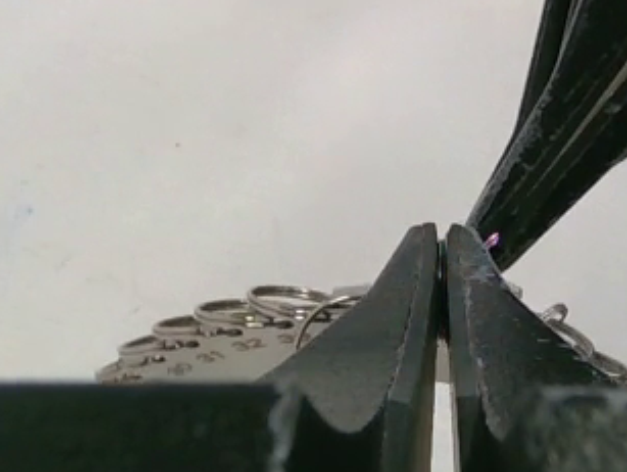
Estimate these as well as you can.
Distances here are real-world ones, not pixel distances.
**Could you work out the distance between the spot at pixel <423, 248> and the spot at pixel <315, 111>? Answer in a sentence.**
The Euclidean distance from the spot at pixel <423, 248> to the spot at pixel <315, 111> measures 0.334 meters.

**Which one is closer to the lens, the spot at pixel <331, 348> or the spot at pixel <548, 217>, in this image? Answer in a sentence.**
Of the spot at pixel <331, 348> and the spot at pixel <548, 217>, the one in front from the camera's view is the spot at pixel <331, 348>.

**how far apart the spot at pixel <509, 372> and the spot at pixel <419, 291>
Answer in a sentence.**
Measured in 3D, the distance from the spot at pixel <509, 372> to the spot at pixel <419, 291> is 0.031 meters.

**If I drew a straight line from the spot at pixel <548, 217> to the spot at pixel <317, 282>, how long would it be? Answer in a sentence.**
A straight line from the spot at pixel <548, 217> to the spot at pixel <317, 282> would be 0.246 meters long.

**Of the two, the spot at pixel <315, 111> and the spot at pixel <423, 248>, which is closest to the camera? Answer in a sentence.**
When the spot at pixel <315, 111> and the spot at pixel <423, 248> are compared by distance to the camera, the closer is the spot at pixel <423, 248>.

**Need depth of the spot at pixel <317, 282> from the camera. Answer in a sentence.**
The estimated depth of the spot at pixel <317, 282> from the camera is 0.390 meters.

